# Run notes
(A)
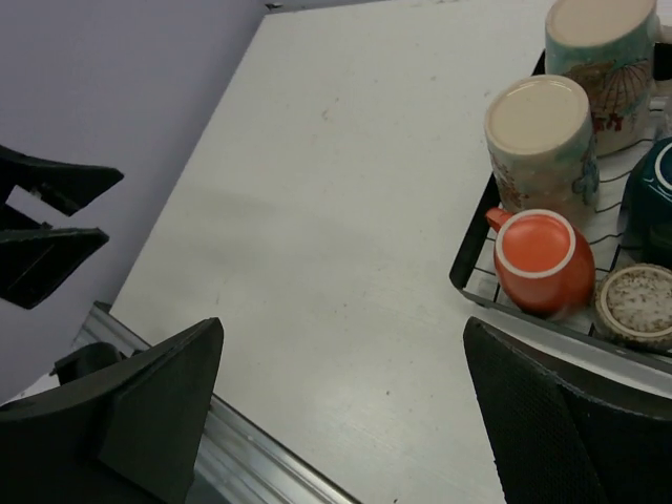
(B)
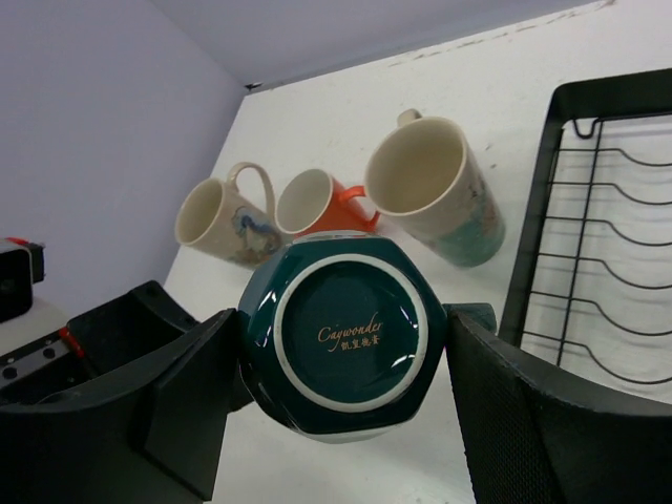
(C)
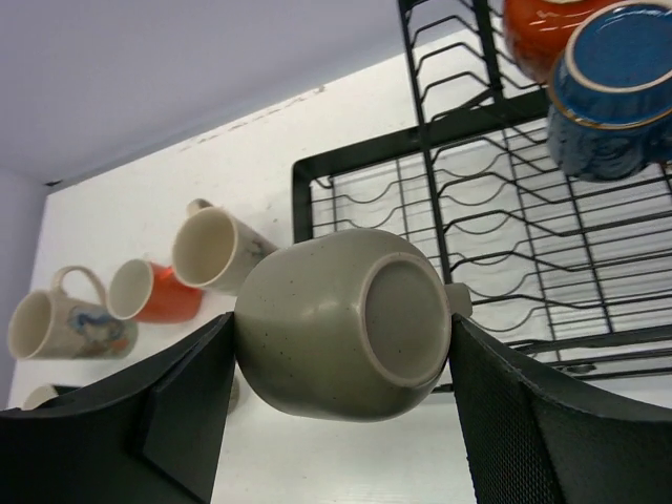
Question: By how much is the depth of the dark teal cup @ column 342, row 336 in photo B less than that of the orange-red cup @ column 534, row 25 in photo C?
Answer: 113 millimeters

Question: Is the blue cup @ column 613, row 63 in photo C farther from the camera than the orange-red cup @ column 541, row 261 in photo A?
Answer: nope

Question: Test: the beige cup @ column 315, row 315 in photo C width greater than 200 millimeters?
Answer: nope

